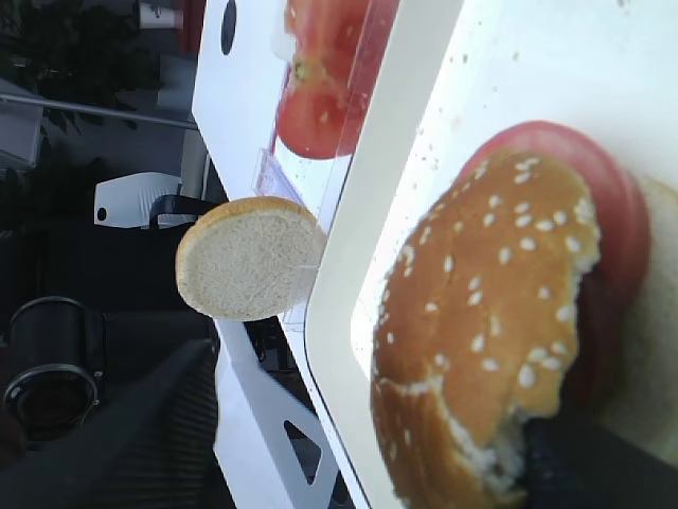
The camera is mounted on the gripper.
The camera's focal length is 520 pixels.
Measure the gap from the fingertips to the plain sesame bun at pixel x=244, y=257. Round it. 7 inches
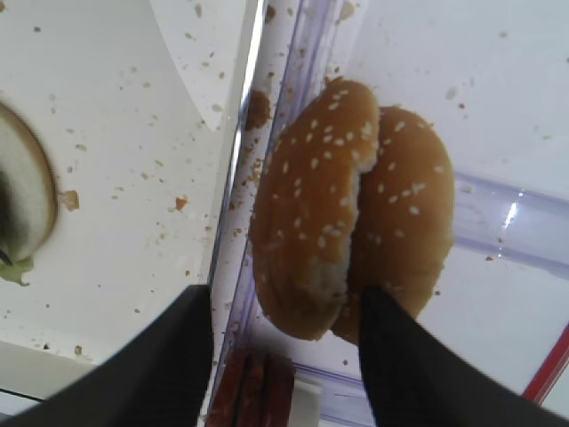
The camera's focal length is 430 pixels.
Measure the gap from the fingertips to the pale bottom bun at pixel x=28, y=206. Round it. 6 inches
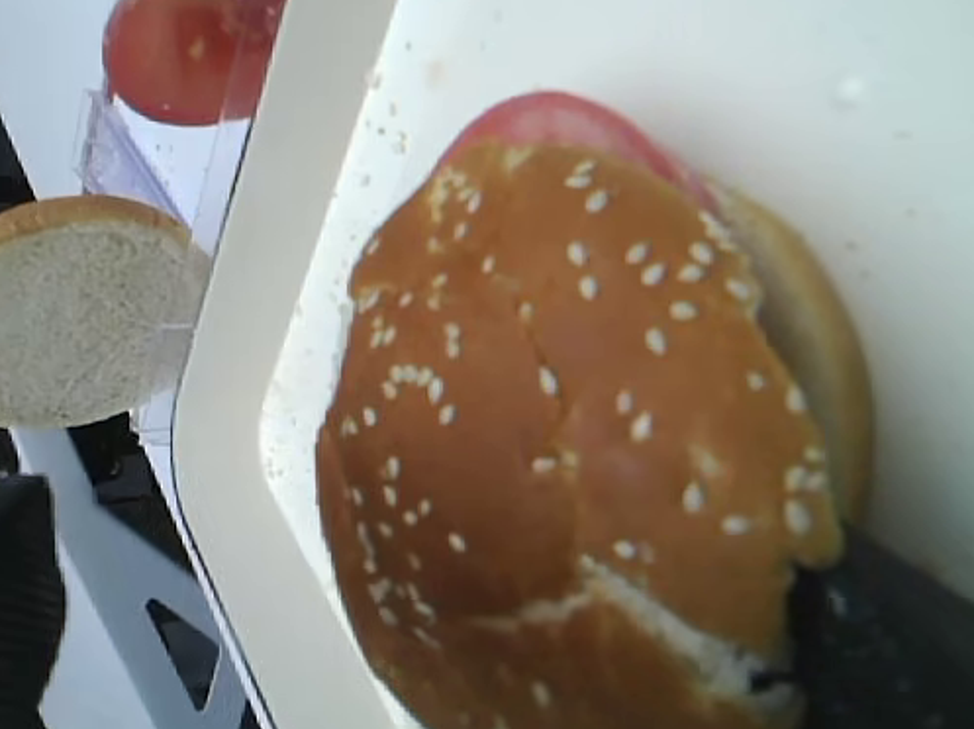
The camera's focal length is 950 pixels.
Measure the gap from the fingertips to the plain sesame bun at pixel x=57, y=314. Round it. 7 inches
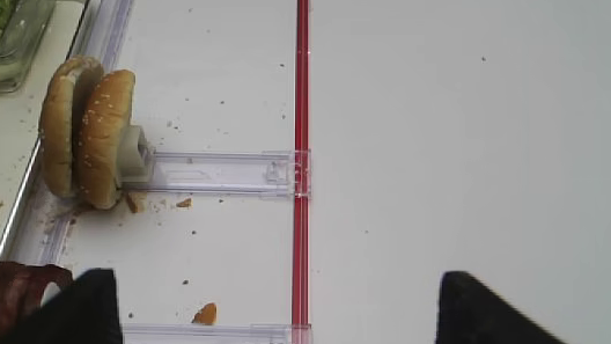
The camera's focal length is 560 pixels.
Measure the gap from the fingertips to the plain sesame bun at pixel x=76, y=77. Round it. 11 inches
